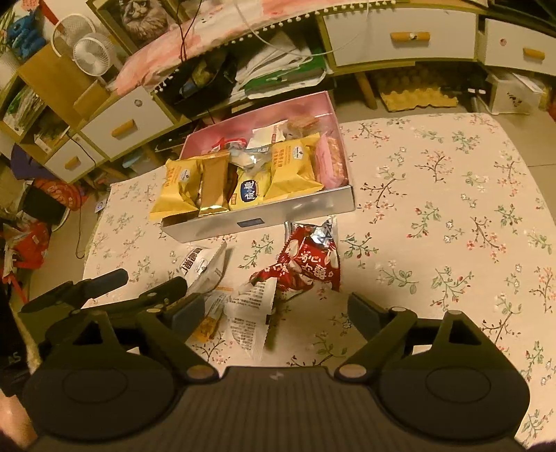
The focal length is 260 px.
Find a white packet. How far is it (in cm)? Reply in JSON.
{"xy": [201, 267], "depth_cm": 29.1}
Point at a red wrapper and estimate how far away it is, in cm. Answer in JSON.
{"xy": [308, 259], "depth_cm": 25.5}
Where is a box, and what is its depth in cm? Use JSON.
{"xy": [186, 228], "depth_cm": 33.0}
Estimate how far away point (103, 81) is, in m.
0.69
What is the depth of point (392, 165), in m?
0.30
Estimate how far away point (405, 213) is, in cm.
27.1
